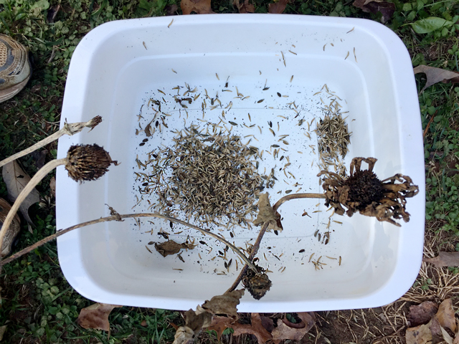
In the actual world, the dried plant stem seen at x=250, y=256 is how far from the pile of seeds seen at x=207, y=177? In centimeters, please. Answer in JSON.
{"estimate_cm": 13.3}

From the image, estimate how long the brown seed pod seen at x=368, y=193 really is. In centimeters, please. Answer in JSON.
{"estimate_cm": 7.5}

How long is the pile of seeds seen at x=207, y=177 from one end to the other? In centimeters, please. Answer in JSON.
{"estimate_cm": 14.0}

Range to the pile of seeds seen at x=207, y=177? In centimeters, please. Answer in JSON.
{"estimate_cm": 44.3}

